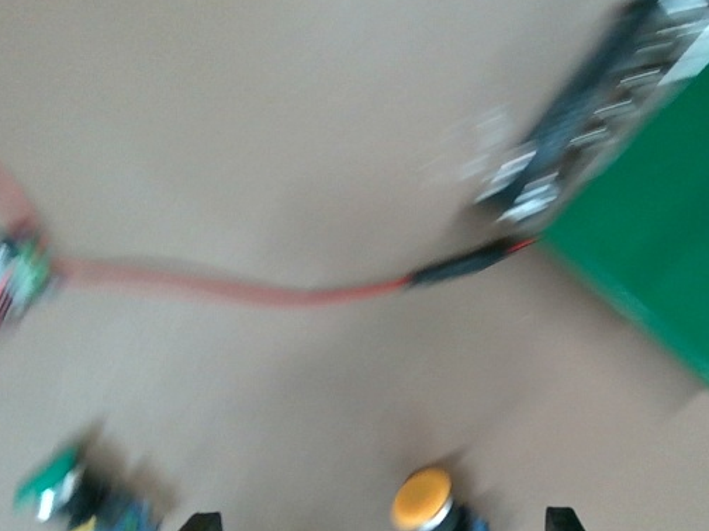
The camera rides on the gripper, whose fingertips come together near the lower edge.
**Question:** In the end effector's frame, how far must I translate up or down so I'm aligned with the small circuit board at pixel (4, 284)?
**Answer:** 2.7 in up.

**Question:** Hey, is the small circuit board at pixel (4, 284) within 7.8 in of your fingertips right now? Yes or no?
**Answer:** No.

